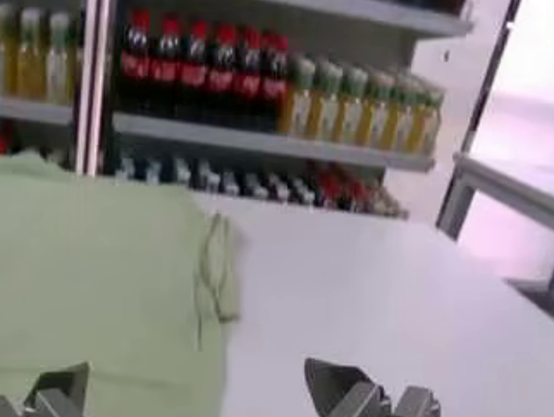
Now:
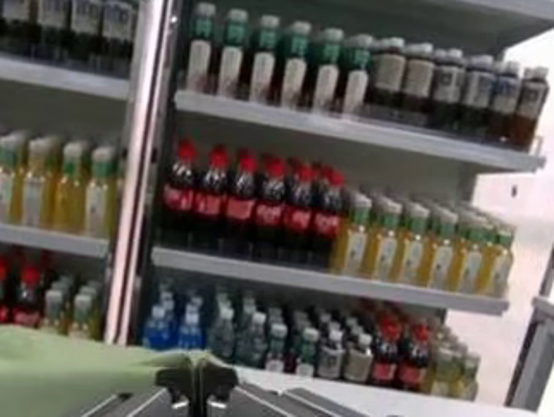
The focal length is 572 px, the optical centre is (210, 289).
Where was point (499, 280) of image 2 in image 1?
[428, 139]
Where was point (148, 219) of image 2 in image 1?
[108, 86]
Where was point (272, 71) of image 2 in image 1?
out of view
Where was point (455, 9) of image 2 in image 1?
out of view
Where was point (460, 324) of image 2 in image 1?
[394, 183]
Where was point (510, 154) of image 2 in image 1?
[442, 19]
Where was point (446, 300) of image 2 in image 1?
[381, 159]
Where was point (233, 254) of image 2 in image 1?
[188, 119]
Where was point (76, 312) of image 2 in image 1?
hidden
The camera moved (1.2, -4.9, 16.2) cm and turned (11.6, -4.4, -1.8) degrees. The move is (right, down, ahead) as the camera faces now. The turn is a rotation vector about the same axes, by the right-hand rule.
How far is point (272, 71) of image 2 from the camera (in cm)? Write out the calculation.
Match in image 1: out of view, so can't triangulate
Depth by eye: about 130.5 cm
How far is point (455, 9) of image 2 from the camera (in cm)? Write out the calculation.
Match in image 1: out of view, so can't triangulate
Depth by eye: about 137.4 cm
